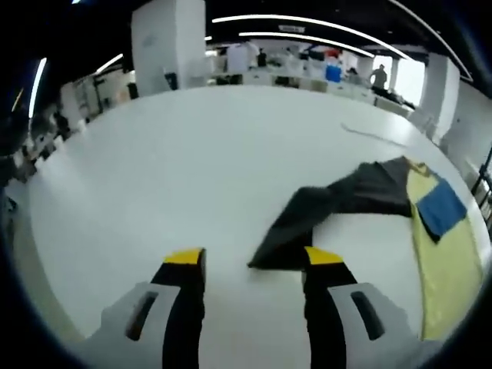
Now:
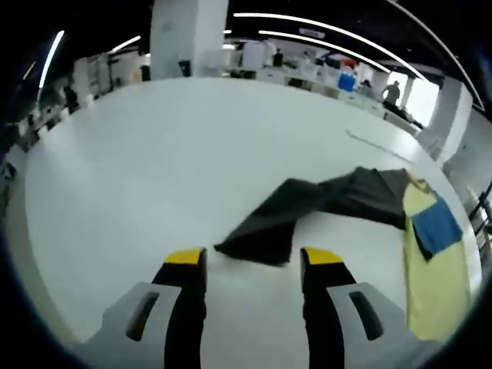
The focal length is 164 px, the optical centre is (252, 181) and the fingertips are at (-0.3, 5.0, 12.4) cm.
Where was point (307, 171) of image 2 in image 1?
[312, 176]
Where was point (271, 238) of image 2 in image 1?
[294, 248]
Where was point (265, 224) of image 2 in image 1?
[286, 236]
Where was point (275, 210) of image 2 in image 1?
[293, 220]
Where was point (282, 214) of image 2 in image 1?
[300, 223]
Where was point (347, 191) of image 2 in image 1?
[354, 190]
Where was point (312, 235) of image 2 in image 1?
[325, 238]
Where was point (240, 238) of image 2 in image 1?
[267, 252]
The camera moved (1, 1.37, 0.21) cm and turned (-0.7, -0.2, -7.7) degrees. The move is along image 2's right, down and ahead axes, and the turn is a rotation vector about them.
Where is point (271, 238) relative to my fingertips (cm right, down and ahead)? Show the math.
Same point in image 1: (294, 248)
Lens distortion: too large to triangulate
Depth by eye ≈ 14.8 cm
Right of the camera ≈ 1.8 cm
Down from the camera ≈ 5.3 cm
Offset = (right, down, depth) − fingertips = (1.8, 5.3, 14.8) − (-0.3, 5.0, 12.4) = (2.1, 0.3, 2.4) cm
Would the fingertips close on that exact spot? no
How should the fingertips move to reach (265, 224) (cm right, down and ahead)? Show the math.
Same point in image 1: (286, 236)
Lens distortion: too large to triangulate
Depth by eye ≈ 14.0 cm
Right of the camera ≈ 1.2 cm
Down from the camera ≈ 3.8 cm
Offset = (right, down, depth) − fingertips = (1.2, 3.8, 14.0) − (-0.3, 5.0, 12.4) = (1.5, -1.2, 1.6) cm
Would the fingertips close on that exact spot? no
